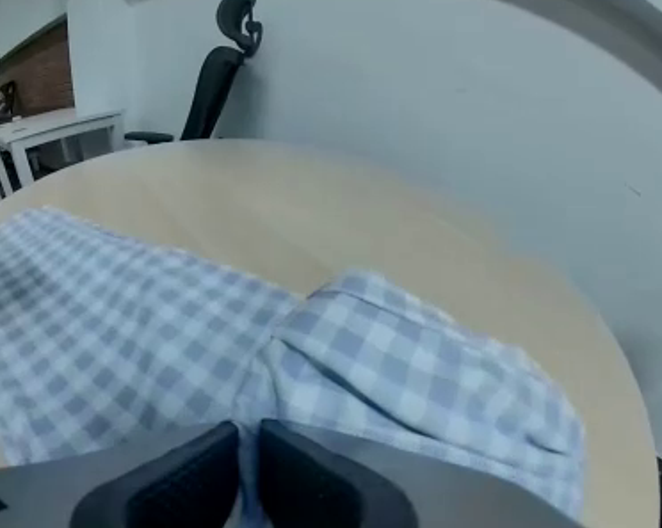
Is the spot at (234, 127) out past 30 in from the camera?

yep

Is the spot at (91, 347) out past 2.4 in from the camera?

yep

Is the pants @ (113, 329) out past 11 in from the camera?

nope

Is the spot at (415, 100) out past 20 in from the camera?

yep

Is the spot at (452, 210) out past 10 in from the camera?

yep

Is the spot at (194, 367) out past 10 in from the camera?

nope

